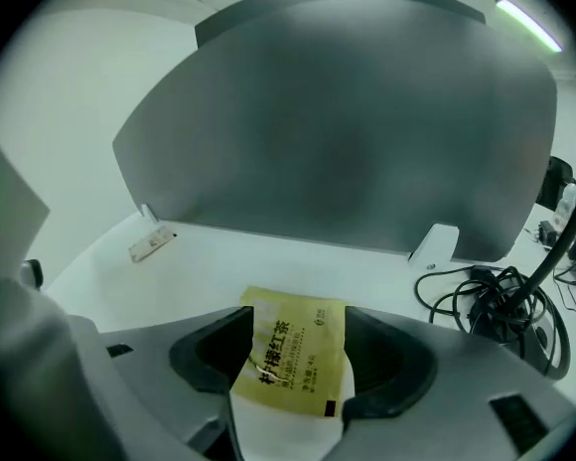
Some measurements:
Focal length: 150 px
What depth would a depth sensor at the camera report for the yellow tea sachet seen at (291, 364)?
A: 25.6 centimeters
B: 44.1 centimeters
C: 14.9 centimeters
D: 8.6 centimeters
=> D
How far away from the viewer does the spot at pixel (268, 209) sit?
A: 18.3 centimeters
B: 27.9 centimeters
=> A
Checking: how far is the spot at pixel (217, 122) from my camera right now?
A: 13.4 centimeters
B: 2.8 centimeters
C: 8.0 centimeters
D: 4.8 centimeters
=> A
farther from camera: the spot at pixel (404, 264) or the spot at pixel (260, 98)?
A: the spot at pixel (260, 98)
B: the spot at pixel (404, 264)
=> B
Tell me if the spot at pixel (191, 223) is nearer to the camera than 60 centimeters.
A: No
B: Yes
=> B
